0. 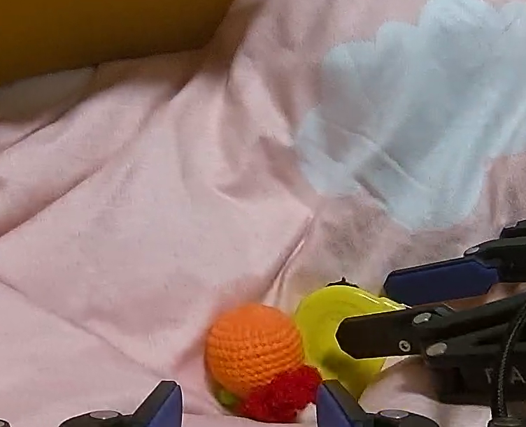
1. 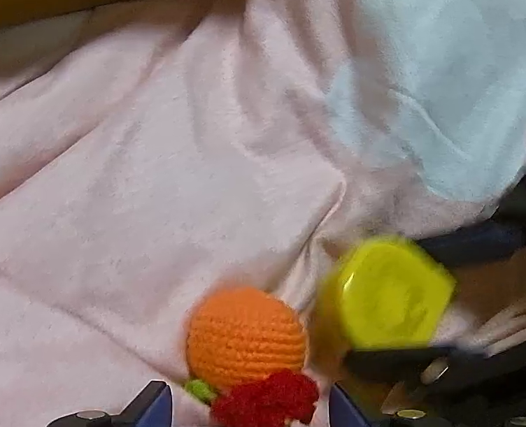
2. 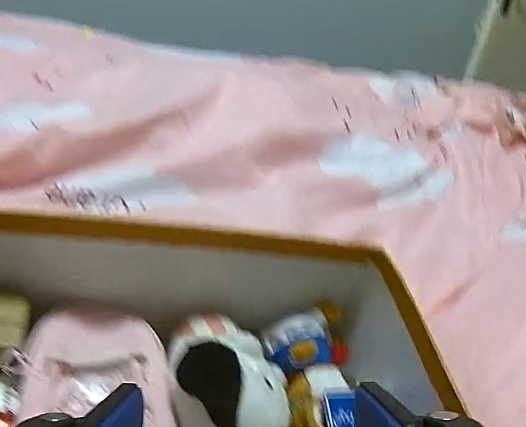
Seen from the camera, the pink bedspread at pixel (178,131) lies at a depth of 57 centimeters.
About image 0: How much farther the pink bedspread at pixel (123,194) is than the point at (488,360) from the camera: 9 centimeters.
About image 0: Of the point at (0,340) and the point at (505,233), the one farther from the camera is the point at (505,233).
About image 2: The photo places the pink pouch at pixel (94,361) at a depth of 27 centimeters.
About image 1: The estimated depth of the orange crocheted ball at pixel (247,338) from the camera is 17 centimeters.
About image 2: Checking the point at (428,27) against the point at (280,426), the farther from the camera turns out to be the point at (428,27).
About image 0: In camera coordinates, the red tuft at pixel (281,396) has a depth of 19 centimeters.
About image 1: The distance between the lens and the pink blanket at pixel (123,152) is 20 centimeters.
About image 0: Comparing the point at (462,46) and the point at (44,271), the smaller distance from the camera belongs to the point at (44,271).
